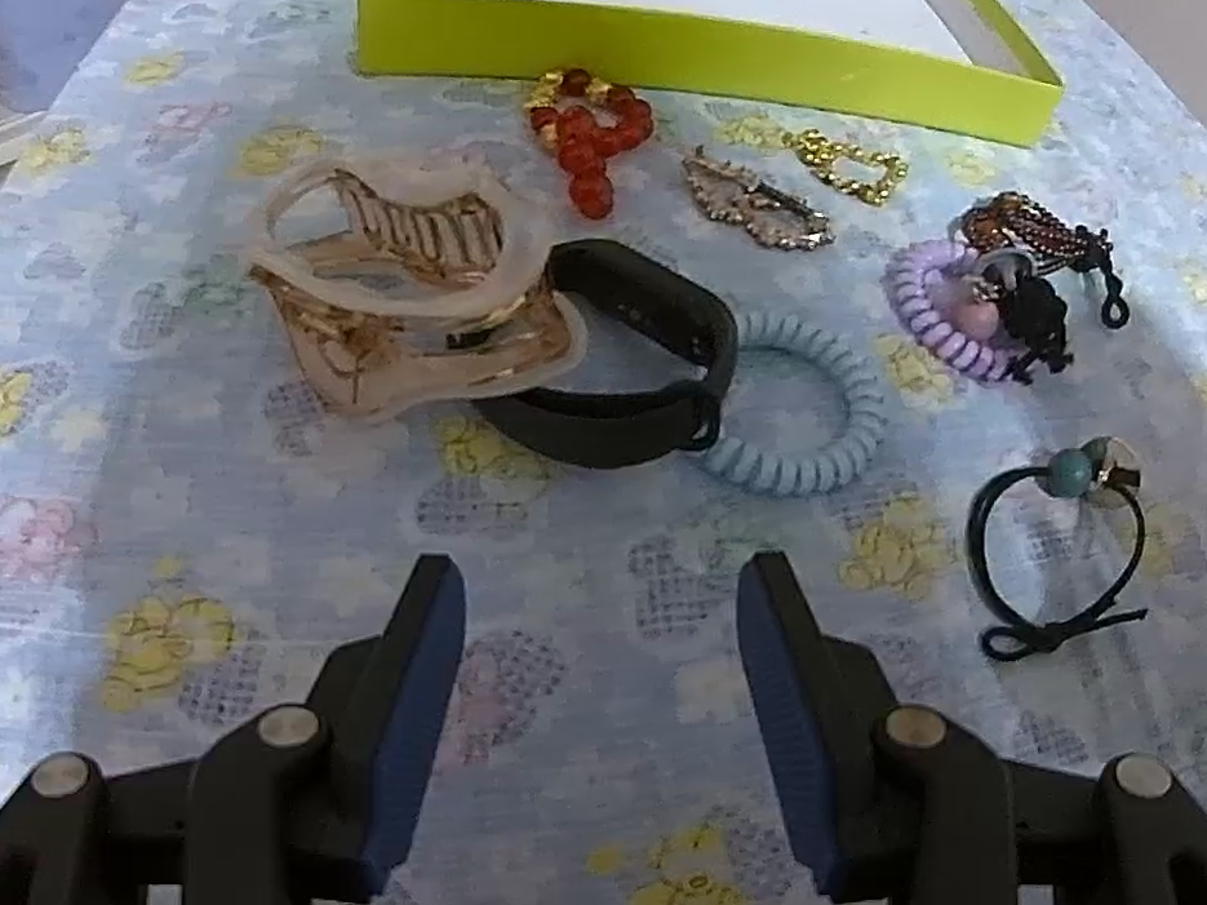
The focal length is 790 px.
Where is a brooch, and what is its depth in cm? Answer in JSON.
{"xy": [754, 208], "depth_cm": 23.9}
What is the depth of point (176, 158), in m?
0.227
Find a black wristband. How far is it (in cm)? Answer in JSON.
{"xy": [620, 362], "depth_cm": 19.6}
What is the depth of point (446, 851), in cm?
12.2
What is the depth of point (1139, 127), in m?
0.339
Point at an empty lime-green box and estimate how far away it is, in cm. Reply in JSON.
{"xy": [700, 49], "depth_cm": 26.3}
